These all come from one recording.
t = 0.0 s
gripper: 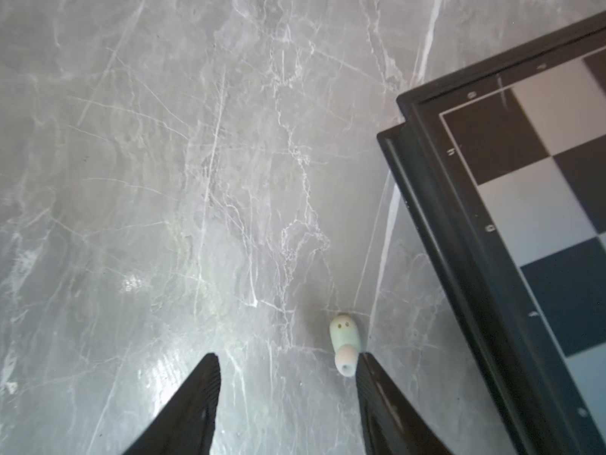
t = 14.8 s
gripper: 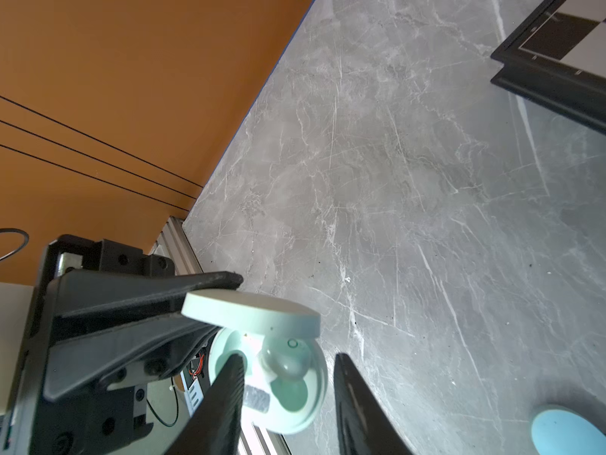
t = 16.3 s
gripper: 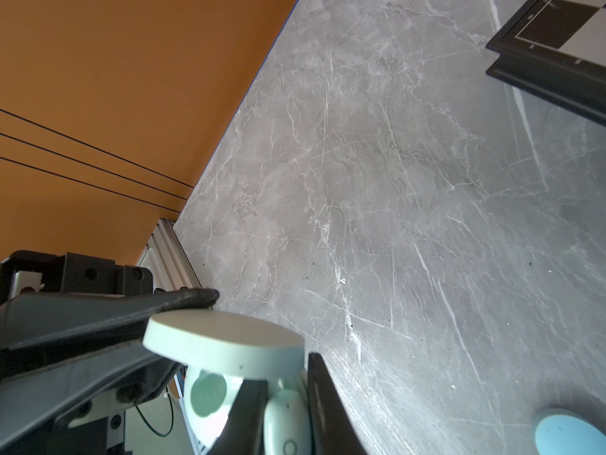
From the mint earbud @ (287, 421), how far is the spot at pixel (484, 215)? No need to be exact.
~0.26 metres
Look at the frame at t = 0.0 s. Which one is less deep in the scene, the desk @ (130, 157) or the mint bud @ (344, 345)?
the mint bud
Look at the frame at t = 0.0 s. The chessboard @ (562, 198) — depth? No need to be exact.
~0.12 metres
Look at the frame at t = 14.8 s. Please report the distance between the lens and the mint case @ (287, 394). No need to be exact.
~0.11 metres
